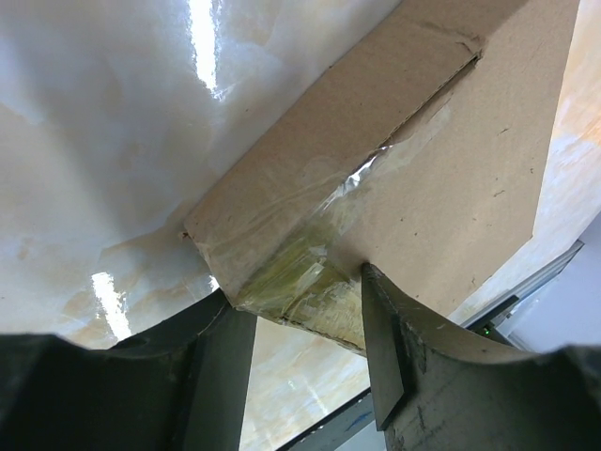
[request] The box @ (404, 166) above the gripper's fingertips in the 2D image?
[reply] Yes.
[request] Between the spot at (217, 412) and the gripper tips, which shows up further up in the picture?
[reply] In the picture, the gripper tips appear further up.
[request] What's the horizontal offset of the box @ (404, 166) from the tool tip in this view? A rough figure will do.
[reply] 3 cm right, more or less.
